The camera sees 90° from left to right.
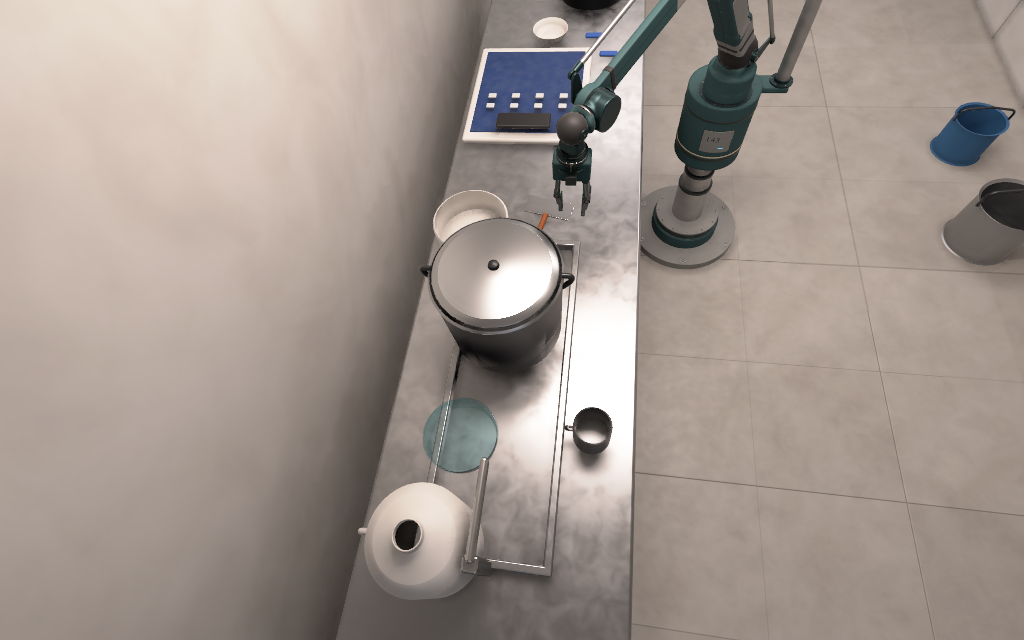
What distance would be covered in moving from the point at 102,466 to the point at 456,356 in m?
0.910

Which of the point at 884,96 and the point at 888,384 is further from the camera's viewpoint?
the point at 884,96

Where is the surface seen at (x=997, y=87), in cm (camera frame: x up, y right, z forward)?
(143.9, 300.4, 319.3)

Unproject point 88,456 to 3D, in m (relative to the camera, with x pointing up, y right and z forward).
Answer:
(-0.265, -0.823, 1.002)

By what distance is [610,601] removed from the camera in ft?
4.353

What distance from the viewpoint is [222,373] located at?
135.5cm

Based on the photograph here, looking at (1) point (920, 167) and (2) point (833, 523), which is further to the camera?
(1) point (920, 167)

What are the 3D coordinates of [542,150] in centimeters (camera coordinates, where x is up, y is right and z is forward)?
(68.2, 12.3, 207.7)

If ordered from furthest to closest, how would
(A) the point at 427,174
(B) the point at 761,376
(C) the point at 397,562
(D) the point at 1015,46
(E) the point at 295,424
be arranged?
(D) the point at 1015,46, (A) the point at 427,174, (B) the point at 761,376, (E) the point at 295,424, (C) the point at 397,562

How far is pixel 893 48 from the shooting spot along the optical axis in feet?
11.288

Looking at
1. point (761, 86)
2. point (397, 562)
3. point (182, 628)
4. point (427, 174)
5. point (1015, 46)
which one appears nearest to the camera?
point (397, 562)

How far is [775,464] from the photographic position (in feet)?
7.591

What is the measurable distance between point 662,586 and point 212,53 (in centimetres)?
238.1

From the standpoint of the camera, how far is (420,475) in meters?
1.525

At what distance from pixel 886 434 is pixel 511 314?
6.614ft

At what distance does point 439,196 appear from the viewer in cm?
309.0

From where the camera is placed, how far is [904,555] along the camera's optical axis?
210.2 centimetres

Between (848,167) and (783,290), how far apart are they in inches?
38.50

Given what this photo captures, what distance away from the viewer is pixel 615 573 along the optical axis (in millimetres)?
1355

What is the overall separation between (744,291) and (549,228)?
138.4 cm

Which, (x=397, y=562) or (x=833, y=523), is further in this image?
(x=833, y=523)

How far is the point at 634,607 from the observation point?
2115mm

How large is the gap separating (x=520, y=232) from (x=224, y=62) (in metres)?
0.859
